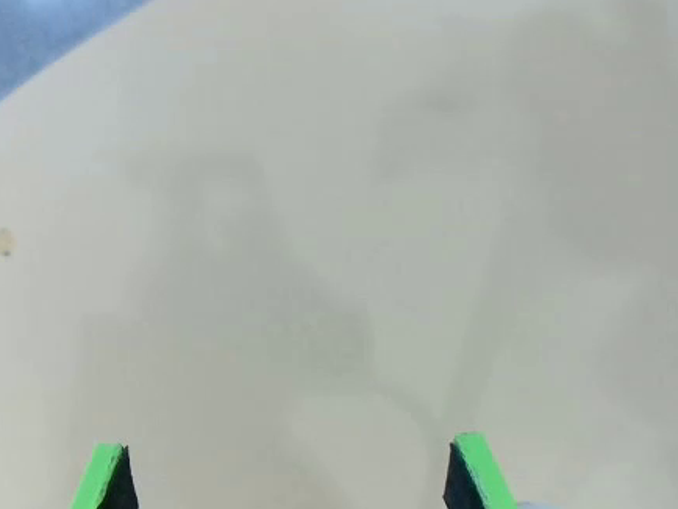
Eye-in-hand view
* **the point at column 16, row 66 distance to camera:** 137.9cm
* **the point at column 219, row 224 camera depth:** 32.6cm
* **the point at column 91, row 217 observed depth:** 32.5cm
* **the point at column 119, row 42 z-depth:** 36.1cm
